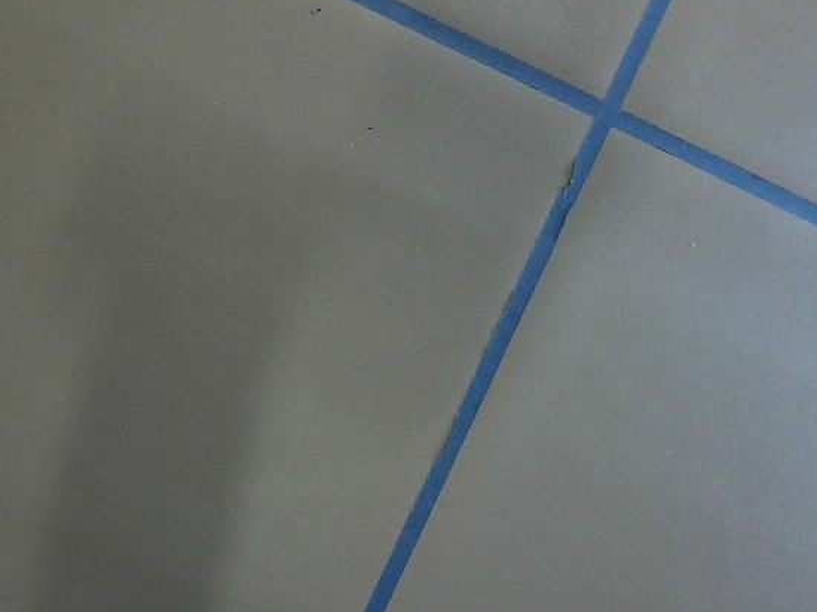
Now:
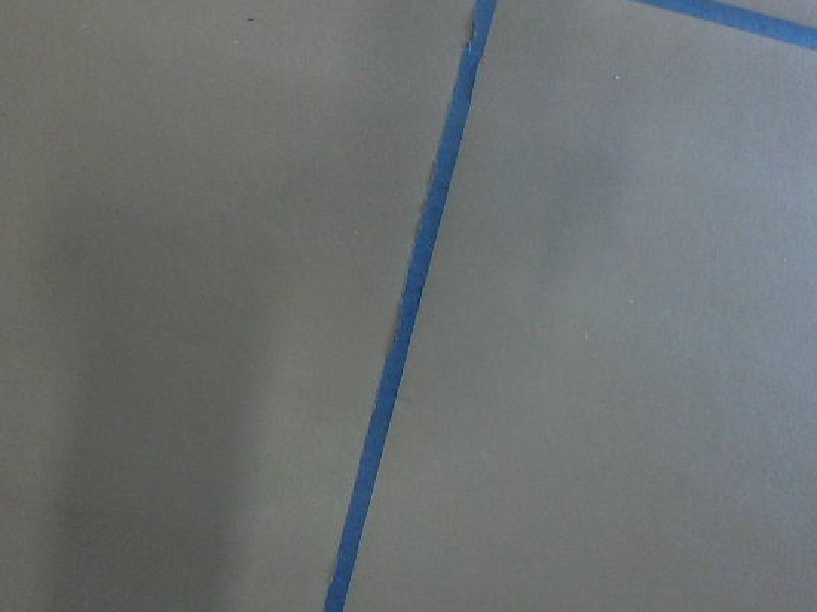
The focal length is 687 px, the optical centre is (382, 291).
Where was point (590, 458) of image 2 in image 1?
[603, 591]
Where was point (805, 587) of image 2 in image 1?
out of view
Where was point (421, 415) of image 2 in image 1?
[454, 523]
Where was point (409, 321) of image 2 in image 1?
[460, 434]
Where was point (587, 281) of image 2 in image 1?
[631, 426]
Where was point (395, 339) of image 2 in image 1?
[445, 448]
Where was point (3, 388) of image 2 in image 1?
[63, 429]
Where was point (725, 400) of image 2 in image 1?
[736, 558]
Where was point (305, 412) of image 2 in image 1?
[346, 502]
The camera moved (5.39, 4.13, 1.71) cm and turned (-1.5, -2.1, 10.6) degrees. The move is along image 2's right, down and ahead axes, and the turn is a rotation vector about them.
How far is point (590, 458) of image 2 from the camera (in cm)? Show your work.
In image 1: (603, 591)
Lens distortion: small
Corrected for the turn = (603, 591) rotated by (1.5, 2.1, -10.6) degrees = (679, 526)
Disparity in x = 679 − 590 = 89 px
Pixels from centre = 679 − 382 = 297 px
Depth = (focal length × move right − pixels from centre × move ahead) ÷ disparity = (687 × 5.39 − 297 × 1.71) ÷ 89 = (3702.93 − 507.87) ÷ 89 = 3195.06 ÷ 89 = 35.9 cm
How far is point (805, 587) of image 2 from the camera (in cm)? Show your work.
In image 1: out of view, so can't triangulate
Estimated depth ≈ 36.8 cm
